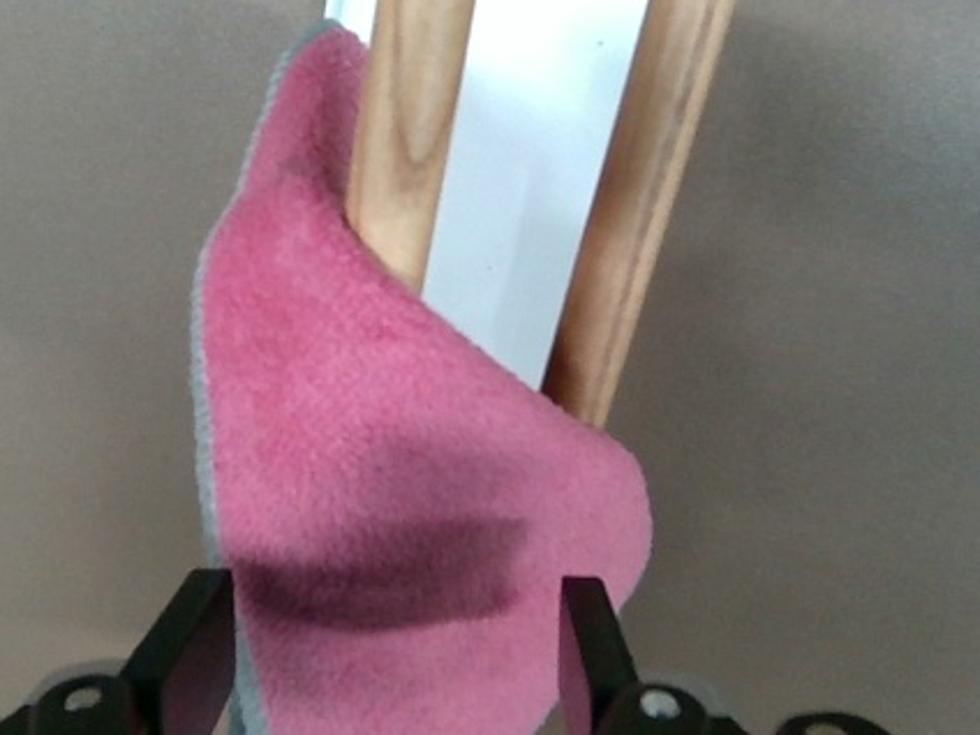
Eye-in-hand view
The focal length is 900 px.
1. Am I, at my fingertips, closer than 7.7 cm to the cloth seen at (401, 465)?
yes
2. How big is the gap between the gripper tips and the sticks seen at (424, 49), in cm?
About 10.6 cm from the sticks seen at (424, 49).
